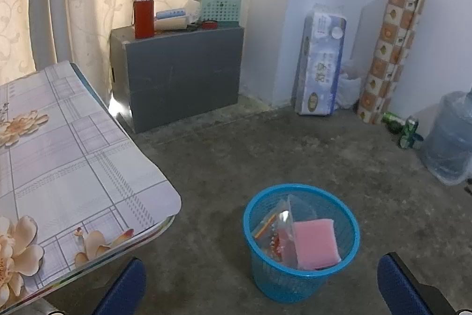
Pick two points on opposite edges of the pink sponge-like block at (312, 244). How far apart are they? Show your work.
True span ≈ 7.9 cm
Endpoints: (295, 247), (336, 241)
Span in pixels = √((336 - 295)² + (247 - 241)²) = 41 px
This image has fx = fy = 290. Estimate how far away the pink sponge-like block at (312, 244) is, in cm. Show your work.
Depth = focal length · true span / span in pixels = 290 · 7.9 / 41 = 55.9 cm
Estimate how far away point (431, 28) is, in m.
1.056
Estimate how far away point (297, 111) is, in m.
1.338
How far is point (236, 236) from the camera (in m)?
0.773
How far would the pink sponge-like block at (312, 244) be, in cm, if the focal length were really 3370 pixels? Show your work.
Depth = focal length · true span / span in pixels = 3370 · 7.9 / 41 = 649.3 cm
